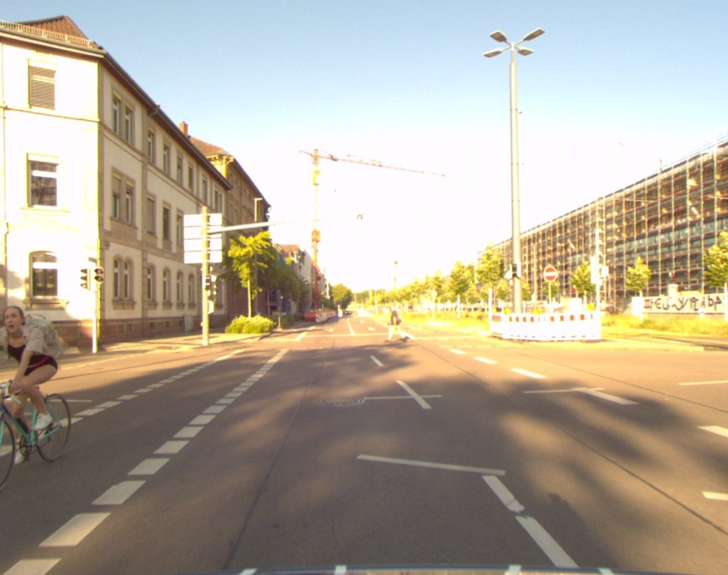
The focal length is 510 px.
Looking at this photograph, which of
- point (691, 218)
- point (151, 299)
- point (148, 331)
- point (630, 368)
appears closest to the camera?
point (630, 368)

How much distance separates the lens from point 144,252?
83.6ft

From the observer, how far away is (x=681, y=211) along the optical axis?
3229 inches

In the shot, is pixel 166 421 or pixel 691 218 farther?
pixel 691 218

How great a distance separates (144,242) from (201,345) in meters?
6.87

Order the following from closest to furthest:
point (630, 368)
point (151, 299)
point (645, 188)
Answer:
point (630, 368)
point (151, 299)
point (645, 188)

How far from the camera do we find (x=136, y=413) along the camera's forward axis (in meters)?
7.96

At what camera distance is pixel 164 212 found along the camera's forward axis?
29.3 meters

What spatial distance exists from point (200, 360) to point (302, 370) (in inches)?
188

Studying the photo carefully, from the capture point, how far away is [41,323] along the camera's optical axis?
20.2 m

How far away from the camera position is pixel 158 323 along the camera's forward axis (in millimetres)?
27815

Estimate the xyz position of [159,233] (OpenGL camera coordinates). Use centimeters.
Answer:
(-1152, 296, -2838)

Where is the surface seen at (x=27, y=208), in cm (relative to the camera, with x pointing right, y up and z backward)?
(-1323, 306, -1968)

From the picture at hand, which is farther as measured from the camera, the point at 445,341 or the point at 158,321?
the point at 158,321

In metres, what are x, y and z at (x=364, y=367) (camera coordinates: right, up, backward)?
(-0.06, -2.19, -13.86)

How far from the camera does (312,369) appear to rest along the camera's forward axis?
534 inches

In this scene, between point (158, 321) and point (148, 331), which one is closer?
point (148, 331)

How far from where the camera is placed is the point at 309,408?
8.23m

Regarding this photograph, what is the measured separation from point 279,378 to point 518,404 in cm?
586

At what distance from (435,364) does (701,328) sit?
2122 cm

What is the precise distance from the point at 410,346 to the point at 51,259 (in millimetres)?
14767

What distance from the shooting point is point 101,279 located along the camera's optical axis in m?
18.6

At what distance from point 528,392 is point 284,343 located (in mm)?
16664
